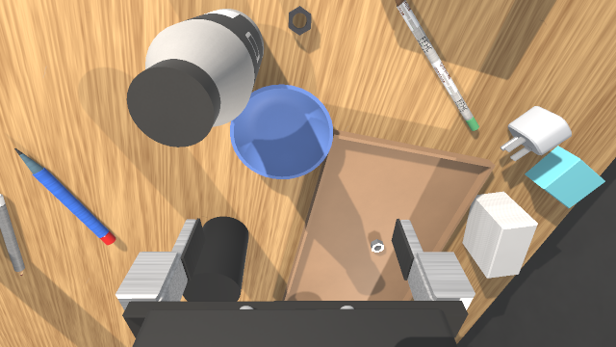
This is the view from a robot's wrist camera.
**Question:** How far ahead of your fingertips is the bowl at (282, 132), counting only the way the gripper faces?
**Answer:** 13.1 cm

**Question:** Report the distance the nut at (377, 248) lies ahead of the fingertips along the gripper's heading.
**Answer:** 12.8 cm

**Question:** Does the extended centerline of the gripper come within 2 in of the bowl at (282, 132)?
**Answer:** yes

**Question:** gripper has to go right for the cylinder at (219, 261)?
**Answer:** no

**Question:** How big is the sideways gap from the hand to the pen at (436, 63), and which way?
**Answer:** right 10.7 cm

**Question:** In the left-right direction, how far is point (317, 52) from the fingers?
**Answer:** right 1.3 cm

